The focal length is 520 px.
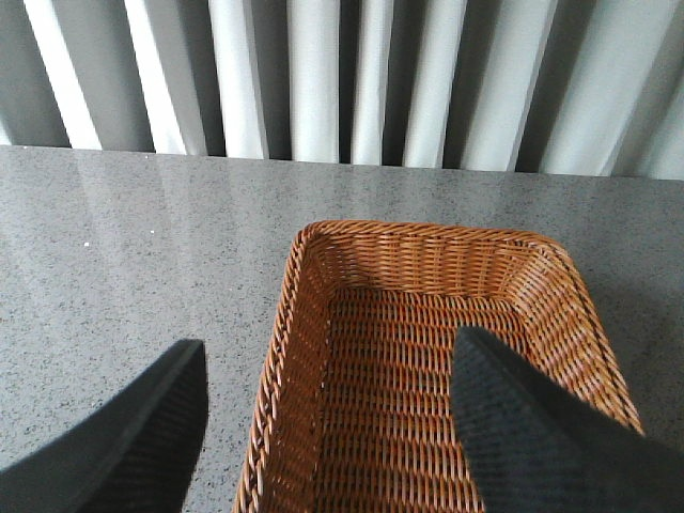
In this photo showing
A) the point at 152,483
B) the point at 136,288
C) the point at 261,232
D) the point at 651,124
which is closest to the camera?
the point at 152,483

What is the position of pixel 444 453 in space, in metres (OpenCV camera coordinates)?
(0.071, 0.155, 0.371)

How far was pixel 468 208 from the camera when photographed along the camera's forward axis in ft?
2.07

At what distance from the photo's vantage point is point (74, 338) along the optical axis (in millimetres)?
461

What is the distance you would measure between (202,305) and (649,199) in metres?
0.55

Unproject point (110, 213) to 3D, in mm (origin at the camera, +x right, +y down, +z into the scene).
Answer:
(-265, -22, 603)

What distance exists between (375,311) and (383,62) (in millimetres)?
305

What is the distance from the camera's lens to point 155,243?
56.4 cm

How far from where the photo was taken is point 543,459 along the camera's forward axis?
0.253 feet

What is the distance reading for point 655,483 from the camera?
0.06 meters

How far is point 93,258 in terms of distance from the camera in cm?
54.3

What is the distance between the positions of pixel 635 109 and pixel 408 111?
26.9 cm

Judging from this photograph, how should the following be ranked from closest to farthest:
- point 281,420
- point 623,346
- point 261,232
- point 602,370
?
point 281,420
point 602,370
point 623,346
point 261,232

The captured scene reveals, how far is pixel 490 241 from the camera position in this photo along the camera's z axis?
47.9cm

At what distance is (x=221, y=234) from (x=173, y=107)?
0.19 meters

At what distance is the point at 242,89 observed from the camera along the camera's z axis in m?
0.65

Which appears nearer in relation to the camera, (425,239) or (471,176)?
(425,239)

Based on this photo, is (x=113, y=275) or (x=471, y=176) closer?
(x=113, y=275)

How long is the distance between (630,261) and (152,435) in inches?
23.21

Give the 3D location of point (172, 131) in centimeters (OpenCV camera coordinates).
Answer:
(-22.1, -13.1, 68.4)

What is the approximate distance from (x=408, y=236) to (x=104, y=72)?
0.45 m

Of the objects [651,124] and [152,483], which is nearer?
[152,483]

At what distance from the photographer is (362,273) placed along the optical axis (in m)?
0.50
